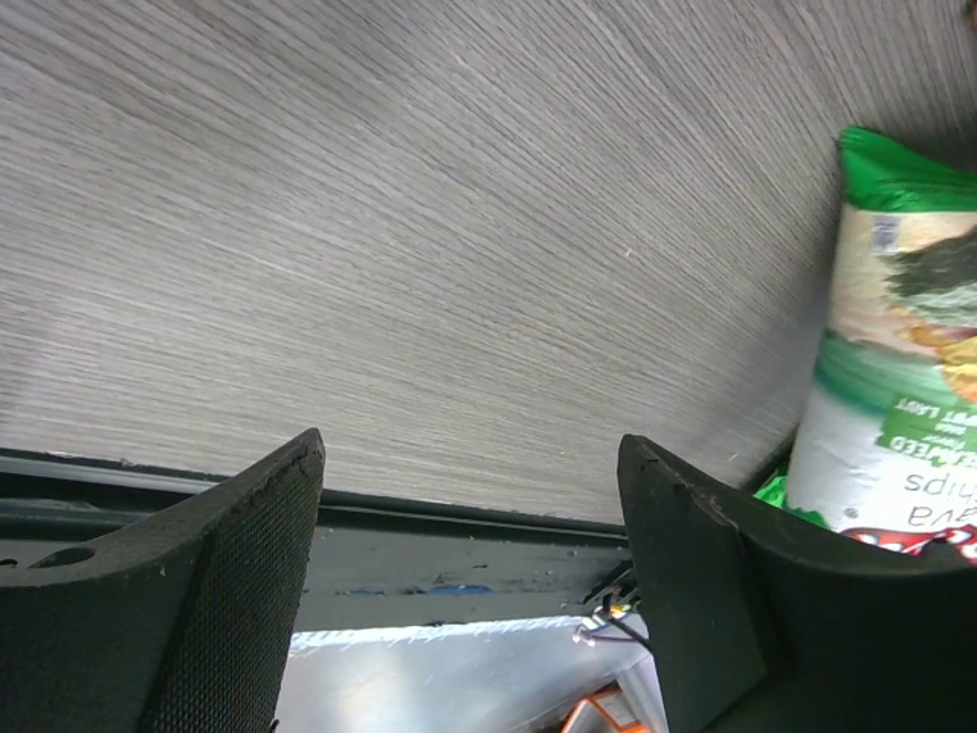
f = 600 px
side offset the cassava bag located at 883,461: 7.7 inches right
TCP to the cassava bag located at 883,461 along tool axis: 2.7 inches
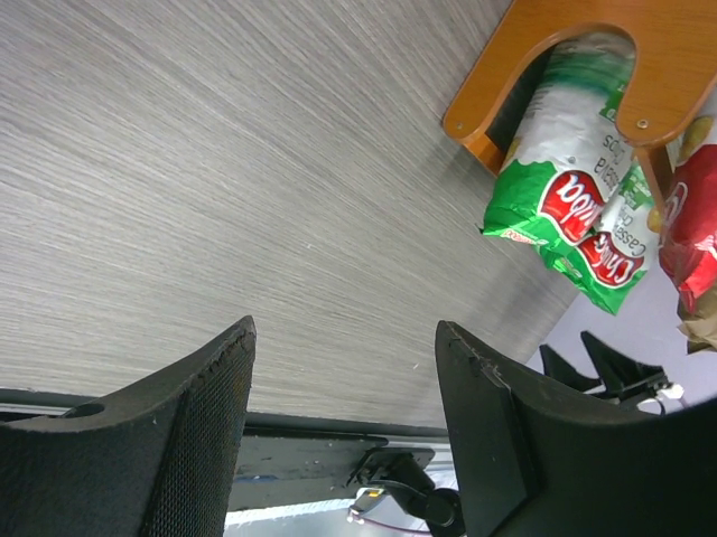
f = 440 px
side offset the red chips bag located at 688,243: 7.8 inches right
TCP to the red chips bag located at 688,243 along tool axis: 3.7 inches
